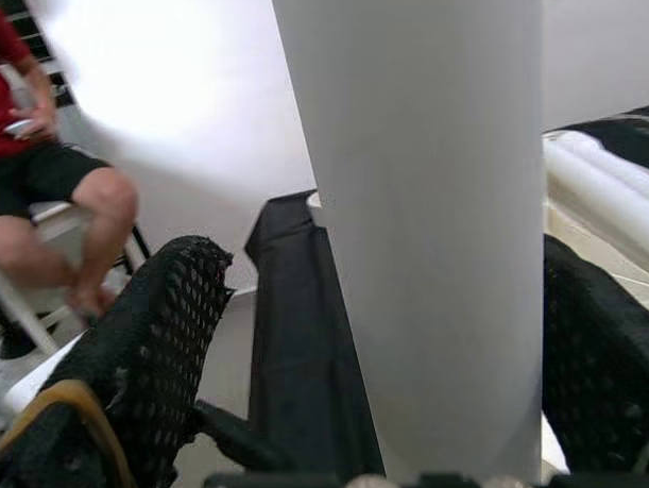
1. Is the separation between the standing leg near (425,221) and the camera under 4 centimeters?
No
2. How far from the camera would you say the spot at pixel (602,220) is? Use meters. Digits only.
0.407
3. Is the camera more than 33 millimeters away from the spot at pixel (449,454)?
Yes
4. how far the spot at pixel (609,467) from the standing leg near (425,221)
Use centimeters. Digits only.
4.4
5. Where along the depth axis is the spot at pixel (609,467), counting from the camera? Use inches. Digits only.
2.4
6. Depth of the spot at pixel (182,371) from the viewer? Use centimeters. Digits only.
7.2
